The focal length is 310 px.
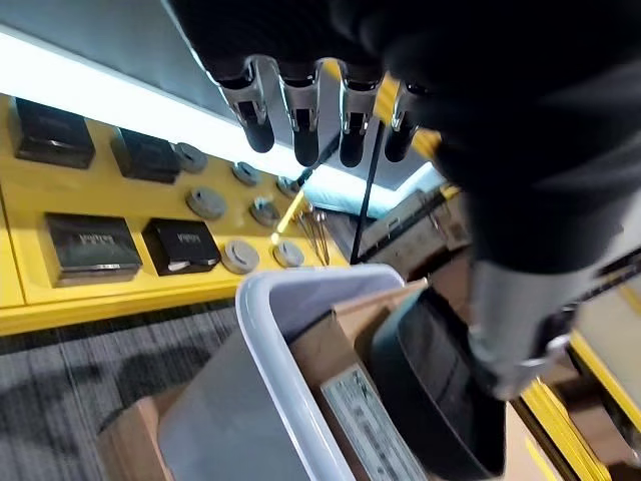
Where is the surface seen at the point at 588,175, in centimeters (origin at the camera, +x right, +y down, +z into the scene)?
(7.2, -2.3, 8.7)

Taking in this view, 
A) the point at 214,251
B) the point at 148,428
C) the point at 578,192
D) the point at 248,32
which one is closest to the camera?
the point at 248,32

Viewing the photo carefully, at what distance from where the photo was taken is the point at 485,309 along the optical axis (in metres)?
0.16

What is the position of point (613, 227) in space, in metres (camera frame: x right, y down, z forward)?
(0.097, -0.011, 0.107)

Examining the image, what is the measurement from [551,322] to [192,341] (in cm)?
73.8

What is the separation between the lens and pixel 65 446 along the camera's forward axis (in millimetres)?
473

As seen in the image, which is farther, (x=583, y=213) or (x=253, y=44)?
(x=583, y=213)

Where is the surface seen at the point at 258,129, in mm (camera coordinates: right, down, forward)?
(-37, -69, 168)

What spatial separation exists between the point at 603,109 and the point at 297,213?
34.62 inches

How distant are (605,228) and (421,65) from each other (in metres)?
0.10

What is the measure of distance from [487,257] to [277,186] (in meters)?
0.86

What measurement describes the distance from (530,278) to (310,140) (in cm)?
13.8

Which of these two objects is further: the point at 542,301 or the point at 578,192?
the point at 542,301

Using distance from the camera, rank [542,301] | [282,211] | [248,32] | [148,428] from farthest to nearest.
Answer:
[282,211], [148,428], [542,301], [248,32]

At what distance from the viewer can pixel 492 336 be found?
17.5 centimetres

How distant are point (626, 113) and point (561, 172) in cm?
1.8

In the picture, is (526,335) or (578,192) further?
(526,335)

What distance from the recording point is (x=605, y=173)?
8.7cm

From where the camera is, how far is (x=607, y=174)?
8.7 cm

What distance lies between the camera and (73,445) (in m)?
0.48

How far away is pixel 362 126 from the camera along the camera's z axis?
0.592 ft

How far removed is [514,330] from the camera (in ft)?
0.53

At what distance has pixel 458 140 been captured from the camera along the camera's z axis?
0.320ft
